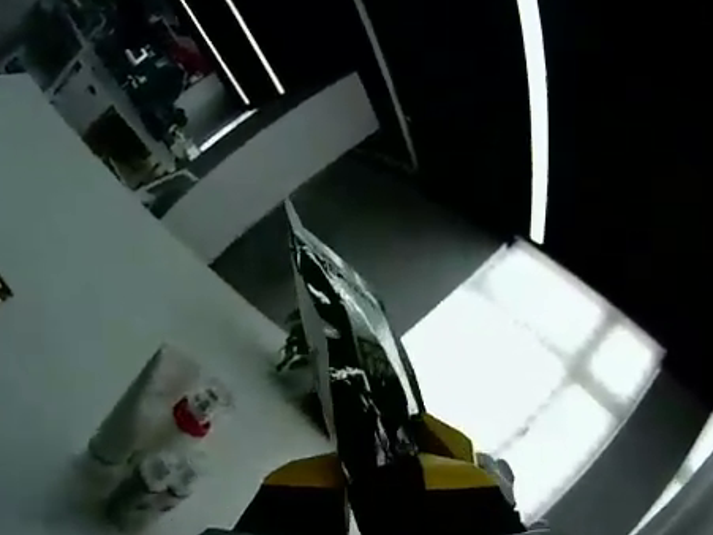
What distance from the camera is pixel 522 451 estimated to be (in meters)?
1.84

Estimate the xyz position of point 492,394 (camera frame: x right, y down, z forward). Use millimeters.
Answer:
(987, 914, 2164)

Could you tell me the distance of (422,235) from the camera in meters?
3.16

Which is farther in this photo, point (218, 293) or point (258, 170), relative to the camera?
point (258, 170)

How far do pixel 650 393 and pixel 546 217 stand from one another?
5.201 feet

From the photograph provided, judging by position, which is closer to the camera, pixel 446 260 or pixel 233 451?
pixel 233 451

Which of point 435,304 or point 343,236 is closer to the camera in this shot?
point 435,304

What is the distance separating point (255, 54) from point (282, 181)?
10.461 ft

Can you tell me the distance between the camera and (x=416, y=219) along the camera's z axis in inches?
130.10

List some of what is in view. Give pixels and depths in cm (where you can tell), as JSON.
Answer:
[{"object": "tilted card", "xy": [350, 355]}, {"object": "skincare products", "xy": [157, 434], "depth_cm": 24.5}, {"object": "tube", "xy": [128, 407], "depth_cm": 21.3}]

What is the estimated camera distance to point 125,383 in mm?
369

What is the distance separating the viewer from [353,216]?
139.95 inches

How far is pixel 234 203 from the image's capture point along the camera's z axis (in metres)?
2.94

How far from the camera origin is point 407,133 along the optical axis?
10.440 feet

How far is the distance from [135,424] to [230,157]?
2.82 meters

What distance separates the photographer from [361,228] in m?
3.43

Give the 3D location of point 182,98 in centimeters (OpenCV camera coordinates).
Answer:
(-277.3, -272.8, 431.6)

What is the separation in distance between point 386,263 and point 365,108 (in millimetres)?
1589
